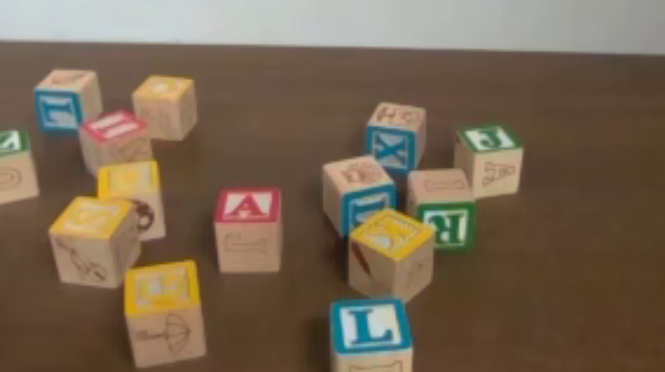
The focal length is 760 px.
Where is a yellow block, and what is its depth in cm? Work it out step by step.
Position in the image: (162, 288)
Edge pixels: (124, 293), (196, 283)
Span in pixels = √((196 − 124)² + (293 − 283)²) = 73 px
Actual span ≈ 3.0 cm
Depth = focal length × actual span / span in pixels = 760 × 3.0 / 73 = 31.2 cm
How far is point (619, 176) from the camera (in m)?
0.464
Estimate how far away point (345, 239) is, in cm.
40.0
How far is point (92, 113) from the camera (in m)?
0.502
